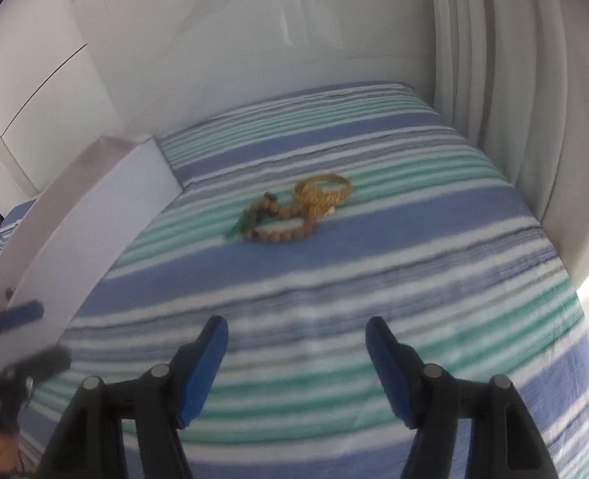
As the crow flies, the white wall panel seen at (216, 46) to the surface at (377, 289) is 52.1 centimetres.
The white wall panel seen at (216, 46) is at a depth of 39.3 centimetres.
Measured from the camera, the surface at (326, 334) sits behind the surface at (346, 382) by 2.5 centimetres.
